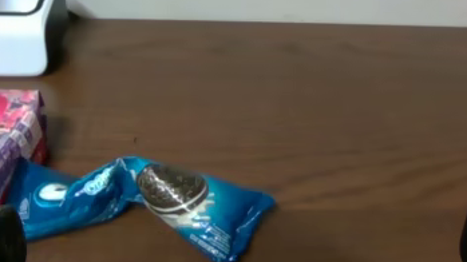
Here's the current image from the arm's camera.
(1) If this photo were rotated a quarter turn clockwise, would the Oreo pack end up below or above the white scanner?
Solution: Below
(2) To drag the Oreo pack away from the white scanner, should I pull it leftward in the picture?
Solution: No
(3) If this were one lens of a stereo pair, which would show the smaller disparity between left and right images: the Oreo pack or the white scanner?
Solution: The white scanner
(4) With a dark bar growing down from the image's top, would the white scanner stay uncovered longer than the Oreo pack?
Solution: No
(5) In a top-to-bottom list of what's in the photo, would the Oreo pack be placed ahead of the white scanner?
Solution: No
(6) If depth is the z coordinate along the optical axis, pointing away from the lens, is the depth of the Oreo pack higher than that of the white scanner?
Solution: No
